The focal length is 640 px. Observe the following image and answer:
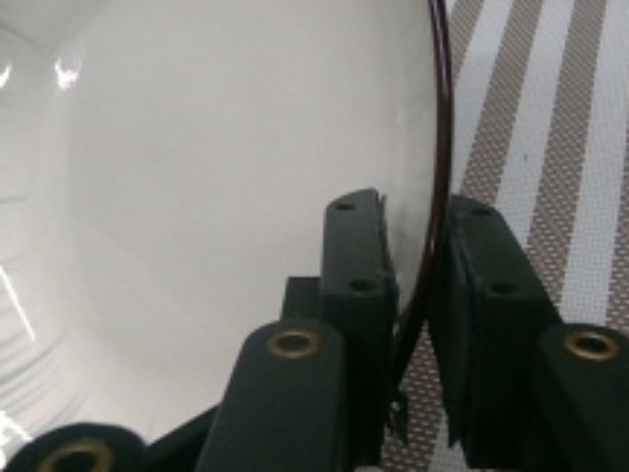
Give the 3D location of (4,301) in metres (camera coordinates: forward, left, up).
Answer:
(0.182, 0.086, -0.018)

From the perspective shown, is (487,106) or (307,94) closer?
(307,94)

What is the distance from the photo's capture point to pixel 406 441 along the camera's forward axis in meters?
0.15

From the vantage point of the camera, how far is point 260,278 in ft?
0.48

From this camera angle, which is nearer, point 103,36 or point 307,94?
point 307,94

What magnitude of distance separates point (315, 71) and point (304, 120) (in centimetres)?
1.1

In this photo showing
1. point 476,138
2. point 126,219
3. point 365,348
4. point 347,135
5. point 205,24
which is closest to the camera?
point 365,348

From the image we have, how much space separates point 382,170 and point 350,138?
0.040 feet

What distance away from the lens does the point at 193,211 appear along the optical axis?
16.3cm

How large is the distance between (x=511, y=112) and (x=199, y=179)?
4.10 inches

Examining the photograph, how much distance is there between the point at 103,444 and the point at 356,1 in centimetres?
9.0

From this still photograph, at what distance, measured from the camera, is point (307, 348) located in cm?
7.1

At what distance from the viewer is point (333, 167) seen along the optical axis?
0.13 metres

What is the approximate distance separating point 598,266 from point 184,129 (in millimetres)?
113

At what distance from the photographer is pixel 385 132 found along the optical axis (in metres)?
0.11

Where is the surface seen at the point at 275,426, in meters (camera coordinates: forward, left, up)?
(0.058, 0.003, -0.017)

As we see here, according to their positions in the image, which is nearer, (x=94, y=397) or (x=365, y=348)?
(x=365, y=348)

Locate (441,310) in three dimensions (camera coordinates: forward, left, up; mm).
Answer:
(90, -18, -11)

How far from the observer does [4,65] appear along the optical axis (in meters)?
0.19

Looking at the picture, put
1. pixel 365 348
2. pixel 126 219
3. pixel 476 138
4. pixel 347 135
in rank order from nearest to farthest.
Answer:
pixel 365 348 → pixel 347 135 → pixel 126 219 → pixel 476 138

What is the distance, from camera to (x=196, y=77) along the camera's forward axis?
160 millimetres

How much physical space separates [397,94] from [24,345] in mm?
127

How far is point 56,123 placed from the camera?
0.614 feet
